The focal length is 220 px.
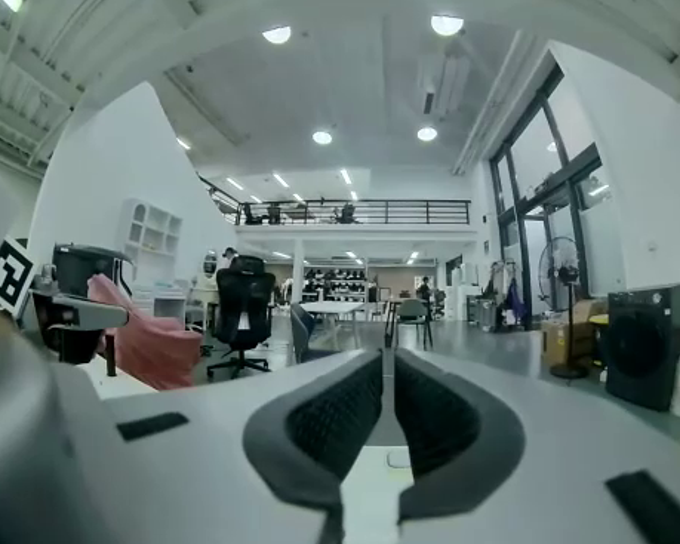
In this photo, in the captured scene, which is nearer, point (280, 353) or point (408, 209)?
point (280, 353)

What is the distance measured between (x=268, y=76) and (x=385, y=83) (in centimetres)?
287.9

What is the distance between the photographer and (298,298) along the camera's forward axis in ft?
21.174

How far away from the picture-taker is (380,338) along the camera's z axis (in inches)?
154.45

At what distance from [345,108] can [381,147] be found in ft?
5.461

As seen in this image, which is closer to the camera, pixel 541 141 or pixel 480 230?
pixel 541 141

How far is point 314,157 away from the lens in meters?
7.069

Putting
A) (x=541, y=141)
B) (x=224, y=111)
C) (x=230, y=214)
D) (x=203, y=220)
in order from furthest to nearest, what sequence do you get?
(x=230, y=214) → (x=224, y=111) → (x=203, y=220) → (x=541, y=141)

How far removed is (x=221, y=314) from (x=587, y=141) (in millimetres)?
4855

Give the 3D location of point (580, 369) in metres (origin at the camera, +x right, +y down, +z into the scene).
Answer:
(2.246, 1.082, 1.356)

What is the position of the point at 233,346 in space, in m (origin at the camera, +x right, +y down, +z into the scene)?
(-0.944, 0.654, 1.936)

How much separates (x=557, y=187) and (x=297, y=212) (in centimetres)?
693.1

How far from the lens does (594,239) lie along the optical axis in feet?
5.809

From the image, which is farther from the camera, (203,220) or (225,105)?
(225,105)

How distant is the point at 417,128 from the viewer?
202.70 inches

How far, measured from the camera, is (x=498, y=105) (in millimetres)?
3002

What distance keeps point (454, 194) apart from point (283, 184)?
254.15 inches

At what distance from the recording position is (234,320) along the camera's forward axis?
6.414 ft

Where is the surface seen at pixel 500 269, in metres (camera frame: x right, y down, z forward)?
(3.372, 0.017, 3.998)

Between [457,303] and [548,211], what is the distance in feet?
11.523

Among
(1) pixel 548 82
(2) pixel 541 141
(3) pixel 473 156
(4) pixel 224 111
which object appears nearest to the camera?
(1) pixel 548 82

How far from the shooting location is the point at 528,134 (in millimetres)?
2914

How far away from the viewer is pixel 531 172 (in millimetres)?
3059
